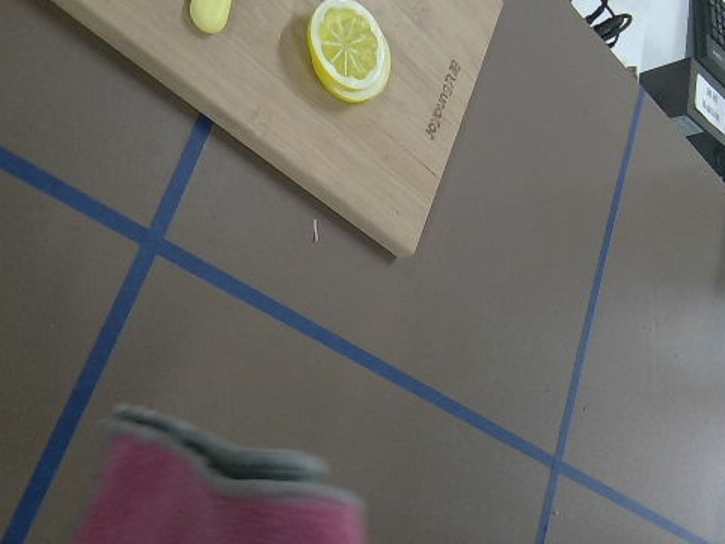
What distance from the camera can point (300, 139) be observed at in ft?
1.426

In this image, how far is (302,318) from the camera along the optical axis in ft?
1.455

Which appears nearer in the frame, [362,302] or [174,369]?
[174,369]

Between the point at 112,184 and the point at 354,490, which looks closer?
the point at 112,184

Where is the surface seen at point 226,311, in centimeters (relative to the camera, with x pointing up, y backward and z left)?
(-2.3, -41.0, 8.0)

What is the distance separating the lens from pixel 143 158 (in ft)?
1.262

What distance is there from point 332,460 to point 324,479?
13mm

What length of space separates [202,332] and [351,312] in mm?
110

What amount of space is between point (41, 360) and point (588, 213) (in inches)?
19.27

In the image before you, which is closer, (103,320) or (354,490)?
(103,320)

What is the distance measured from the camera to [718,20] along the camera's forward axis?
1.042m

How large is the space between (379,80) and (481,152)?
139 mm

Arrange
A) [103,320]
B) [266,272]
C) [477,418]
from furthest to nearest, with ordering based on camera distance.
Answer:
[477,418] → [266,272] → [103,320]

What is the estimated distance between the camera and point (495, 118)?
578mm

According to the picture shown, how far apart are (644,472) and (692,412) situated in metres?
0.112

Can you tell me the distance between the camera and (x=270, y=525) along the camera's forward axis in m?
0.258

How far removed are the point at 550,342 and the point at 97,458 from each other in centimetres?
38.6

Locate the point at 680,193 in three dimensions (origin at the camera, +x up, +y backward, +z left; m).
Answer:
(0.084, -0.764, -0.340)

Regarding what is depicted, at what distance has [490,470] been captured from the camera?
54.1cm

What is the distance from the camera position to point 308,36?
1.392 ft

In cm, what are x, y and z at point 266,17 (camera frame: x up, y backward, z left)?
(15.5, -42.5, 5.9)

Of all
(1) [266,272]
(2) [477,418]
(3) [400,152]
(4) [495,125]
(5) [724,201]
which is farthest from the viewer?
(5) [724,201]

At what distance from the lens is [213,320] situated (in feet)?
1.324
